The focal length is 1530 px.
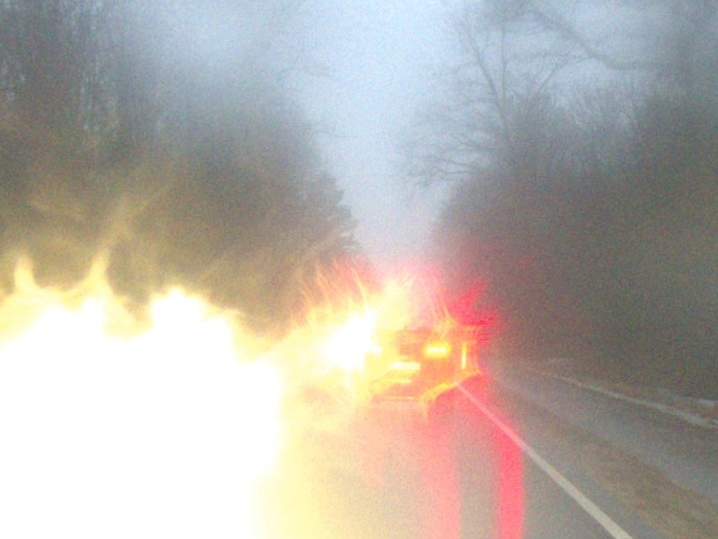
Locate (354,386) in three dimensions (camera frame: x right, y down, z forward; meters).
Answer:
(-0.07, 1.89, 25.93)

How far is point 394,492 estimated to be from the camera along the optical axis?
1017 inches

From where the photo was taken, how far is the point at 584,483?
48.8ft

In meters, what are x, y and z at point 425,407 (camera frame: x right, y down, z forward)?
(1.13, 2.24, 25.89)

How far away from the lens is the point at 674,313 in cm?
5951

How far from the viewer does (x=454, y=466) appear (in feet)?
84.6

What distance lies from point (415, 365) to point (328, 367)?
1.47 meters

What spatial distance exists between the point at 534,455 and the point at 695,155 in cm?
2768

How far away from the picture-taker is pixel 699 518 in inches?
495

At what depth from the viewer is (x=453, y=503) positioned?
25.8 metres

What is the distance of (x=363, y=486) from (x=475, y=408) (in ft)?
7.44

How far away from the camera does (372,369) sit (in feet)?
85.1

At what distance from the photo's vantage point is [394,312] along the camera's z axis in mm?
25925

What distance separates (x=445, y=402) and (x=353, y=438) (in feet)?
5.47

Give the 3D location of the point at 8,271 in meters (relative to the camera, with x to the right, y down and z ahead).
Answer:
(-10.87, 0.06, 48.20)

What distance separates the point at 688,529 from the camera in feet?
39.2

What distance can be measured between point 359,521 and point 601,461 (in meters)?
8.18
